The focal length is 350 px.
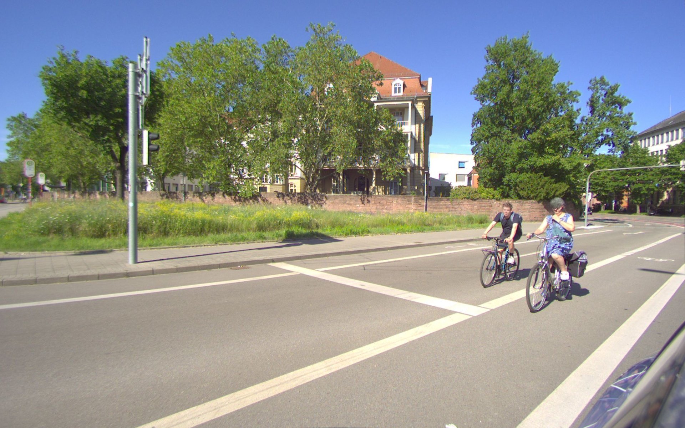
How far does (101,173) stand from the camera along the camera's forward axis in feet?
165

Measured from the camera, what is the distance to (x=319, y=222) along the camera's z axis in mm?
17231

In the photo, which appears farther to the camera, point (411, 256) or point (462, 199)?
point (462, 199)

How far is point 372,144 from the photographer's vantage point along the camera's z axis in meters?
40.9

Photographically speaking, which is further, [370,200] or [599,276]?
[370,200]

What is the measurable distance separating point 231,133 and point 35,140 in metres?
32.1

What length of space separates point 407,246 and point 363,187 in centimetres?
4399

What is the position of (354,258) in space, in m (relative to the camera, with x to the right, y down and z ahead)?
(0.49, 1.41, 10.67)

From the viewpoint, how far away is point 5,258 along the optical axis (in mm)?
8586

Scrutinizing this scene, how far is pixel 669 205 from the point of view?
7903cm

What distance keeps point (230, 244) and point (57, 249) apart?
467 centimetres

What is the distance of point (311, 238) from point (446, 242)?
6090 millimetres

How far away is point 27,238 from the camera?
33.0ft

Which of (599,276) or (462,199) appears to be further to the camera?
(462,199)

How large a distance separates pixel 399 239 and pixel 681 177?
75.8 meters

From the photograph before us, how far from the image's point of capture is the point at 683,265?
963 centimetres

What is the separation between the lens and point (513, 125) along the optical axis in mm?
45488

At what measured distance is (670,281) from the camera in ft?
24.5

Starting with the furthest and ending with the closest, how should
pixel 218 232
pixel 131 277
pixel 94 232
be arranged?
pixel 218 232 > pixel 94 232 > pixel 131 277

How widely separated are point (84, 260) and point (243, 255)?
12.4 feet

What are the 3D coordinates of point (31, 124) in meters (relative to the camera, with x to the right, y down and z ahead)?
(-45.01, -12.03, 52.00)

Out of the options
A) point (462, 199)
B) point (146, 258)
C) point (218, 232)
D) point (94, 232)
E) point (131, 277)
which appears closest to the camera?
point (131, 277)

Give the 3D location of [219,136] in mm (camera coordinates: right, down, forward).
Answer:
(-12820, -7694, 38346)
